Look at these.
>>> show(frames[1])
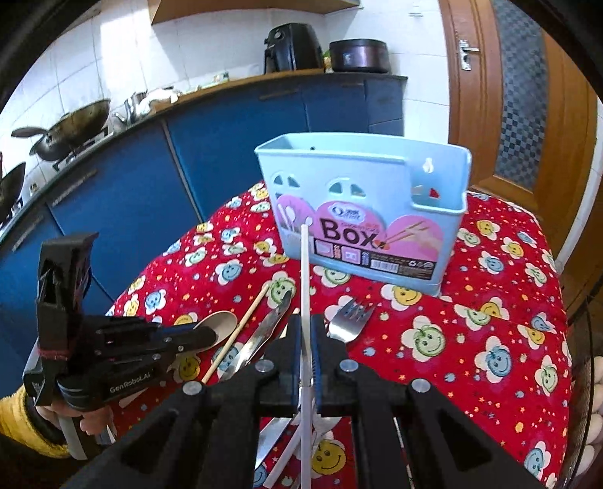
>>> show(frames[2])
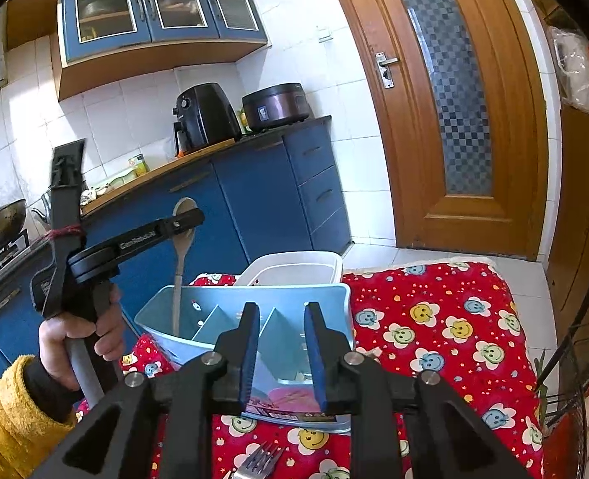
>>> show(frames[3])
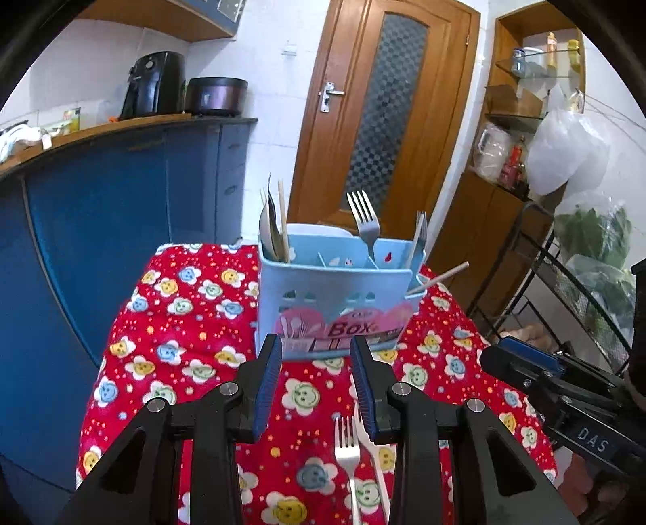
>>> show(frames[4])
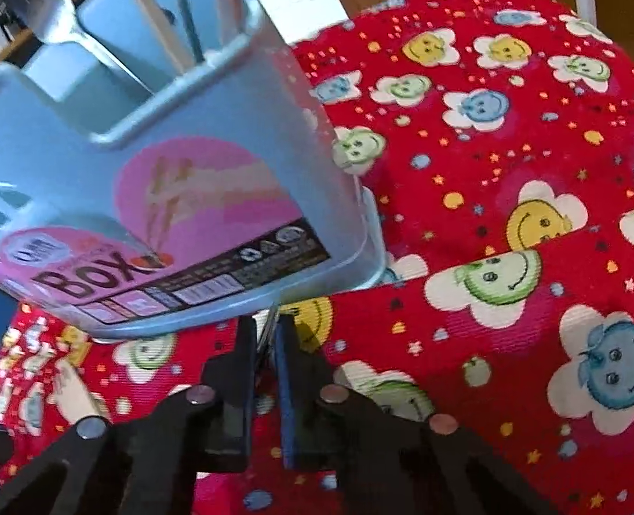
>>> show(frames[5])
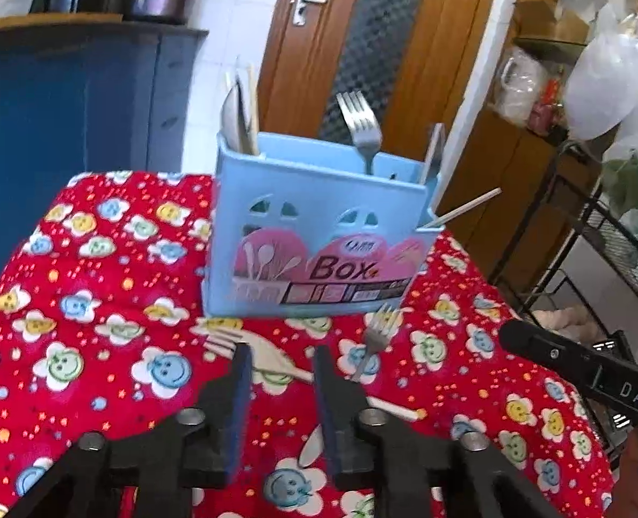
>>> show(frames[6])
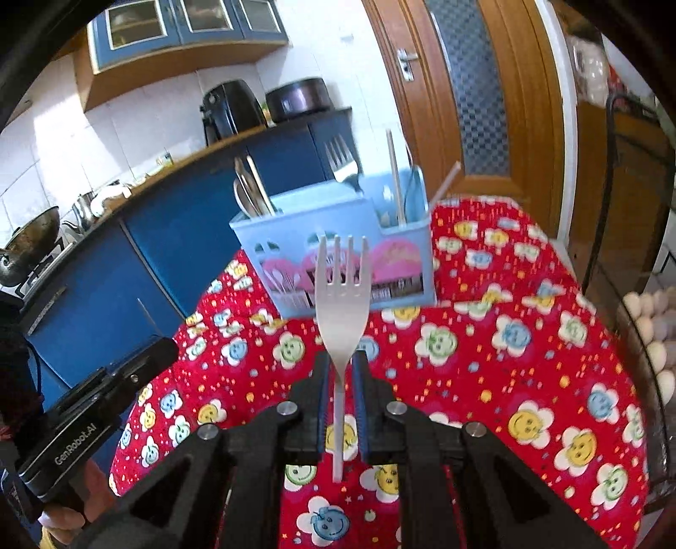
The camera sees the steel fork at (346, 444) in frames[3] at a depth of 0.20 meters.
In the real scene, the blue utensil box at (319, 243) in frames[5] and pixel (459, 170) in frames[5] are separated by 1.28 meters, point to point.
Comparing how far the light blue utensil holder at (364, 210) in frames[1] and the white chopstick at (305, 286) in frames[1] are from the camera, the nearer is the white chopstick.
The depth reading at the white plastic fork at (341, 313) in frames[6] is 0.13 meters.
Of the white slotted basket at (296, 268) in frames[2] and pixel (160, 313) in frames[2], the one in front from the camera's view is pixel (160, 313) in frames[2].
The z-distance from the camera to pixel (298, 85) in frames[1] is 0.66 meters.
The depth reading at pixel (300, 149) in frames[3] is 1.24 meters.
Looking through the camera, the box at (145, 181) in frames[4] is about 0.09 meters away.
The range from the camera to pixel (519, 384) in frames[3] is 0.10 meters.
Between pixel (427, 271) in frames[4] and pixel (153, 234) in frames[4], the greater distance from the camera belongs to pixel (427, 271) in frames[4].
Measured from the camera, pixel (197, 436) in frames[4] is 0.07 meters away.
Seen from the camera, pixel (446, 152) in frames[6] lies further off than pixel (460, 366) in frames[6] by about 0.90 meters.
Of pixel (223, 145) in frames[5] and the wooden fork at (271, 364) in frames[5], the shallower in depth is pixel (223, 145) in frames[5].
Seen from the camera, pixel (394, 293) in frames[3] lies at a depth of 0.25 meters.
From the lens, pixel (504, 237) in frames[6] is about 0.32 meters away.
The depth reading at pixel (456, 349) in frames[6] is 0.21 meters.
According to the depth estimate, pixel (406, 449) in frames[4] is 0.07 meters from the camera.
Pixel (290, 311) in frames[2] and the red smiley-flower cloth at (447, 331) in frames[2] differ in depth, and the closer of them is pixel (290, 311) in frames[2].
